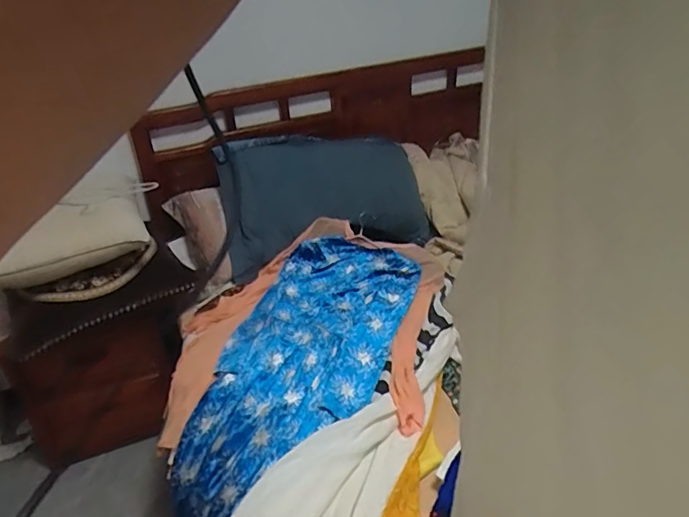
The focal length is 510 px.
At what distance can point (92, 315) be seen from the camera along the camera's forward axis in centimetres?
142.8

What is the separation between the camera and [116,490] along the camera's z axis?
1.66m

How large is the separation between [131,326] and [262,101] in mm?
871

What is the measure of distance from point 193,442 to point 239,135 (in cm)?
109.2

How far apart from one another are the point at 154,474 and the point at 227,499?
800mm

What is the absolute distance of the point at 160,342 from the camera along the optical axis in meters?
1.62

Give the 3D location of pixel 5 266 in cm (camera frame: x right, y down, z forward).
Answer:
(-86.0, 1.9, 123.8)

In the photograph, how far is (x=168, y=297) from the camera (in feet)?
4.99

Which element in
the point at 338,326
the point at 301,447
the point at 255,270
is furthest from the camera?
the point at 255,270

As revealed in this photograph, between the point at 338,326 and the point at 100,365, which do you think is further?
the point at 100,365

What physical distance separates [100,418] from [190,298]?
1.910 feet

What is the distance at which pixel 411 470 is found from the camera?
102.8cm

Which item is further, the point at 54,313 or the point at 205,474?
the point at 54,313

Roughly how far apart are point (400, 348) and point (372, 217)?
517 millimetres

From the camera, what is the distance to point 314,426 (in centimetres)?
107.9

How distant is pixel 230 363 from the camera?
121.0cm

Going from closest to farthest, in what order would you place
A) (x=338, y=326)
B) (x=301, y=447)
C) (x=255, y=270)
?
(x=301, y=447)
(x=338, y=326)
(x=255, y=270)

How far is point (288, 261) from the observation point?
155.7 centimetres

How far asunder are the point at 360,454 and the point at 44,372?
118.2 cm

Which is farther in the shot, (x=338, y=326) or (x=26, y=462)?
(x=26, y=462)

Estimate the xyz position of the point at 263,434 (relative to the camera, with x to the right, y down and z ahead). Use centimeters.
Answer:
(-16.8, 36.5, 105.2)

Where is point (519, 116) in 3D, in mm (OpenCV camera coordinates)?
(62, -50, 187)

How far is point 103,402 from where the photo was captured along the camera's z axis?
1684 millimetres
